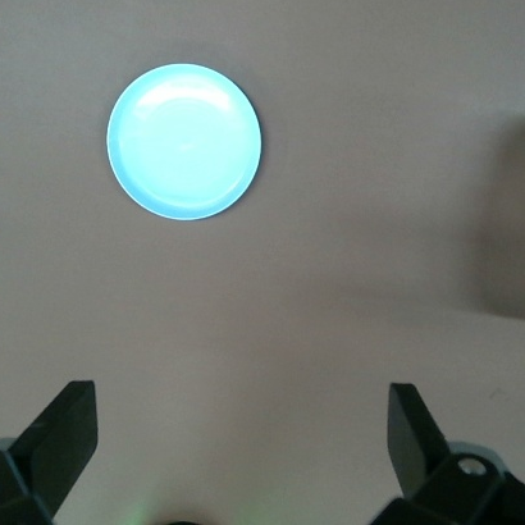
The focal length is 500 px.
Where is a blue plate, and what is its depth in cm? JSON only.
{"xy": [185, 131], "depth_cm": 60.3}
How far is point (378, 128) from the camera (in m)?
0.609
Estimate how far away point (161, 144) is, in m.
0.606
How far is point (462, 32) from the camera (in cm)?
58.9
